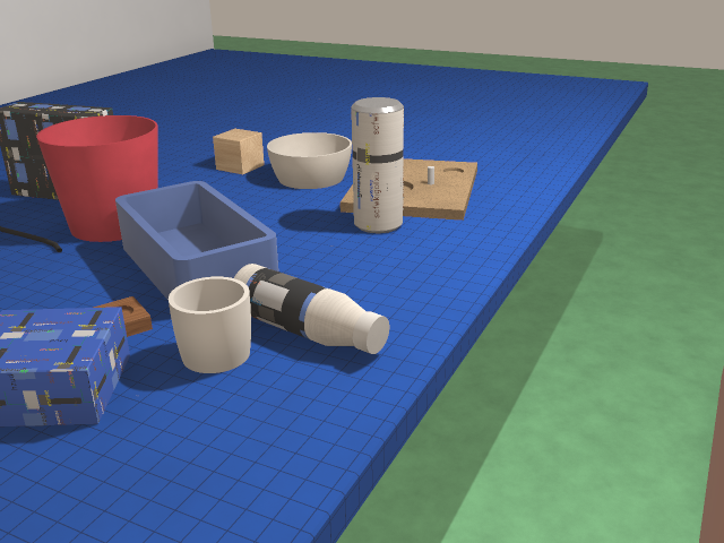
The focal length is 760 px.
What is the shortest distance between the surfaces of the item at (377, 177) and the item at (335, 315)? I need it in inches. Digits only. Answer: 6.8
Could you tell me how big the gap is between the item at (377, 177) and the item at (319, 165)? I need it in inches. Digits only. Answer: 4.0
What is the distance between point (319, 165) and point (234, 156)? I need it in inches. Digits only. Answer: 5.3
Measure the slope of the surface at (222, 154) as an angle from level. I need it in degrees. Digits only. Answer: 90
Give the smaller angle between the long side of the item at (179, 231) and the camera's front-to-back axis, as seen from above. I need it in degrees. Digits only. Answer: 32
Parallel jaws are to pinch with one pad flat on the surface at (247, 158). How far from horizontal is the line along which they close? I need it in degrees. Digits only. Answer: 1
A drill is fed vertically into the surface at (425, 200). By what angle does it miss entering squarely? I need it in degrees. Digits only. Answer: 0
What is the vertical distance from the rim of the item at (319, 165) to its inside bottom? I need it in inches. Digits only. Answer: 1.6
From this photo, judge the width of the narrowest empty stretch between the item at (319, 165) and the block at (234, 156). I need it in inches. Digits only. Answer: 1.3
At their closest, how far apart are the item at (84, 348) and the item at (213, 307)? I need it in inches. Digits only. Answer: 1.5
